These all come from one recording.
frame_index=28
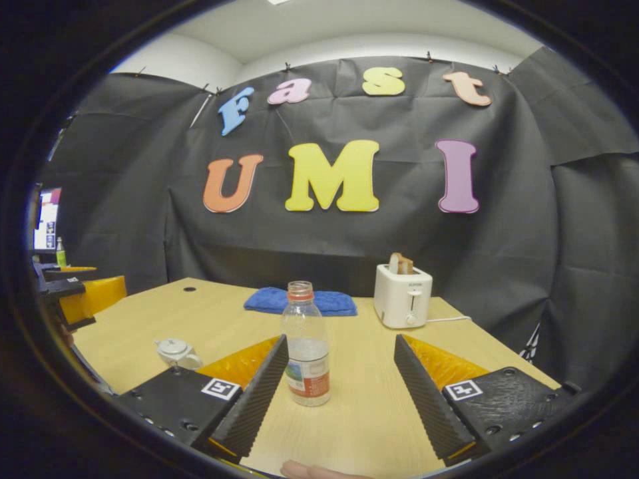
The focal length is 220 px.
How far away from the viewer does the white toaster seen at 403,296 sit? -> 48.3 centimeters
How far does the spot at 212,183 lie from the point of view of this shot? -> 97.3 centimeters
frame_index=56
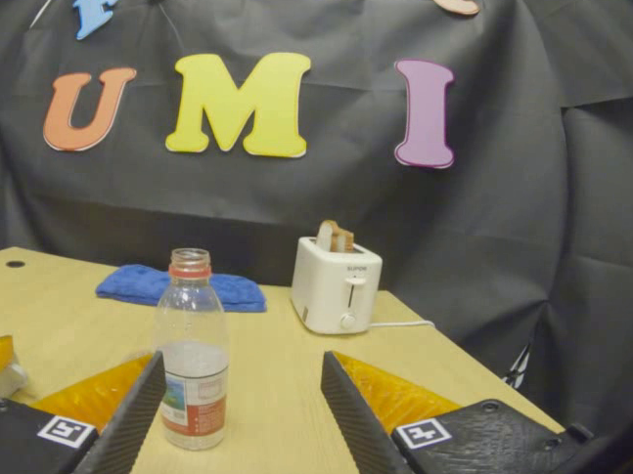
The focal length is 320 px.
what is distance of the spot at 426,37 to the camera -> 63.9 centimeters
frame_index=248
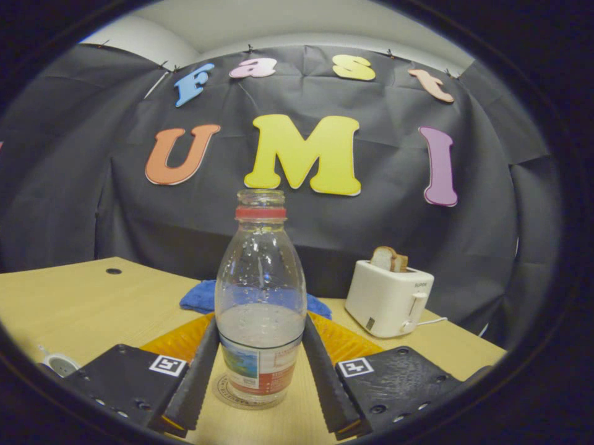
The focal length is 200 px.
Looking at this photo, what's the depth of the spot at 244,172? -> 60.6 centimeters
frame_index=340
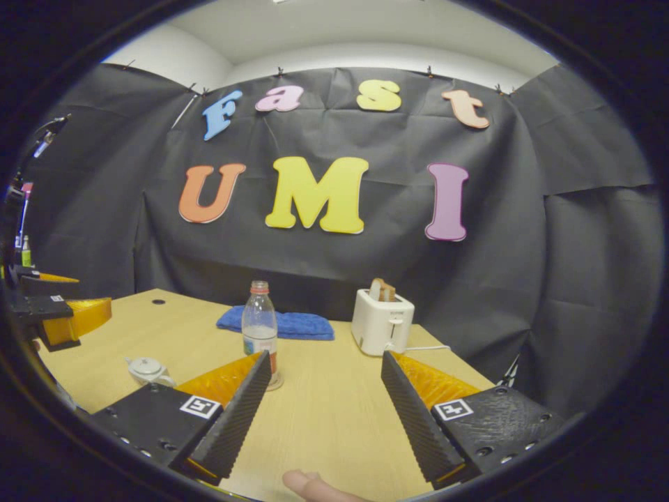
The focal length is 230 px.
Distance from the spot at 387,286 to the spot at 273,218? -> 48.2 centimeters
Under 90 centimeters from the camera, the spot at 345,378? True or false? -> true
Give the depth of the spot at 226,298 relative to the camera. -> 80.7 centimeters
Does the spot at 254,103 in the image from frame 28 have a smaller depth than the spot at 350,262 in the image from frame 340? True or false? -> false
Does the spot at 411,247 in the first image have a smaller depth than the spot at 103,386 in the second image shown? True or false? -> false
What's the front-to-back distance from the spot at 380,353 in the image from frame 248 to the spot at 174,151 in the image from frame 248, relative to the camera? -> 58.6 centimeters
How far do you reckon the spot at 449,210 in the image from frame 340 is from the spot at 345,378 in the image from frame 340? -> 63.7 centimeters
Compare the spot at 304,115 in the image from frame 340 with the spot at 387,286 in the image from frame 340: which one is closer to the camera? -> the spot at 387,286 in the image from frame 340
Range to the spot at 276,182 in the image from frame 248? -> 59.2 centimeters
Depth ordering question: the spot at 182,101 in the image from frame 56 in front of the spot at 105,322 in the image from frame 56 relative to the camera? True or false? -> false
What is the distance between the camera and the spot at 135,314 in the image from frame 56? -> 47.7 centimeters
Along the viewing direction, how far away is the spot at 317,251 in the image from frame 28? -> 77.8 centimeters
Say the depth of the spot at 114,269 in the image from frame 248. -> 44.1 centimeters
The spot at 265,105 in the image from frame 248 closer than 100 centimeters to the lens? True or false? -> true
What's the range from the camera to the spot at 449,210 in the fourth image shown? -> 66.3 centimeters
